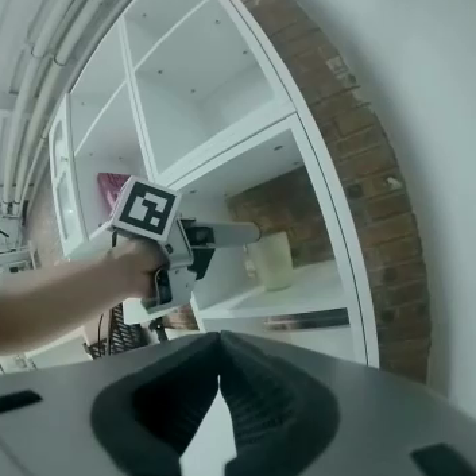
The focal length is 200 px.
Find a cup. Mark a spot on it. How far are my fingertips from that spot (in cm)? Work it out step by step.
Where the fingertips would meet: pixel (208, 329), depth: about 10.7 cm
Cup: pixel (273, 260), depth: about 34.1 cm
Forward = object depth - fingertip depth = 34.1 - 10.7 = 23.4 cm
Right of the fingertips: about 9.6 cm
Down from the fingertips: about -0.7 cm
Total distance = sqrt(forward^2 + right^2 + down^2) = sqrt(23.4^2 + 9.6^2 + (-0.7)^2) = 25.3 cm
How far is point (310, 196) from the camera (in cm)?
52.3
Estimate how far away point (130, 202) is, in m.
0.214
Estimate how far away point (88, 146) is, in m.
0.604
